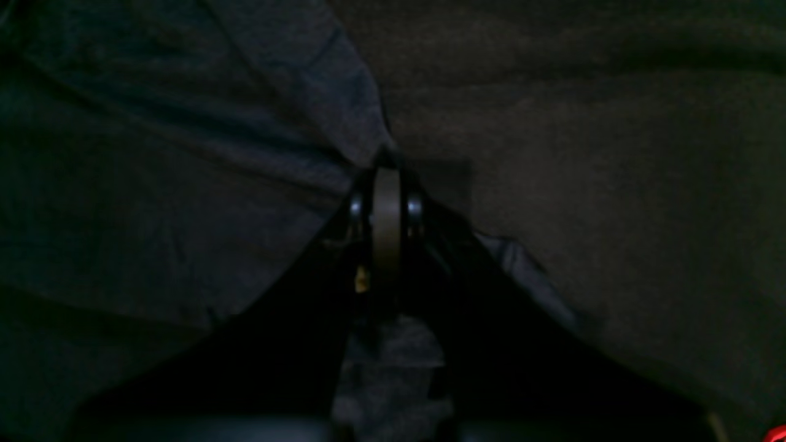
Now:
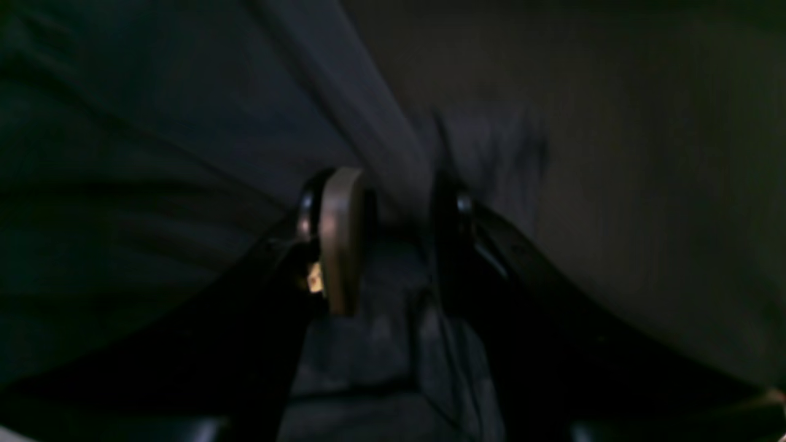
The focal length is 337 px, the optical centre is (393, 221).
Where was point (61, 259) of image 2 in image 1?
[76, 346]
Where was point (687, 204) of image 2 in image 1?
[737, 265]
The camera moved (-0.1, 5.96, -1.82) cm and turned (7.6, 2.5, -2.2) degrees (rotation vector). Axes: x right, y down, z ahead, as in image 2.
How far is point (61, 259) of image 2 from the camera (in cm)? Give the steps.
In image 1: (76, 346)
Lens distortion: small
Corrected for the turn = (76, 346) rotated by (-7.6, -2.5, 2.2) degrees = (20, 393)
Parallax in y = 393 - 259 = 134 px
Pixels from centre = 393 - 221 = 172 px
Depth = (focal length * move down - pixels from centre * move ahead) / parallax = (337 * 5.96 - 172 * (-1.82)) / 134 = (2008.52 - (-313.04)) / 134 = 2321.56 / 134 = 17.3 cm
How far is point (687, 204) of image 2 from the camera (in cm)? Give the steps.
In image 1: (737, 265)
Lens distortion: small
Corrected for the turn = (737, 265) rotated by (-7.6, -2.5, 2.2) degrees = (715, 322)
Parallax in y = 322 - 204 = 118 px
Pixels from centre = 322 - 221 = 101 px
Depth = (focal length * move down - pixels from centre * move ahead) / parallax = (337 * 5.96 - 101 * (-1.82)) / 118 = (2008.52 - (-183.82)) / 118 = 2192.34 / 118 = 18.6 cm
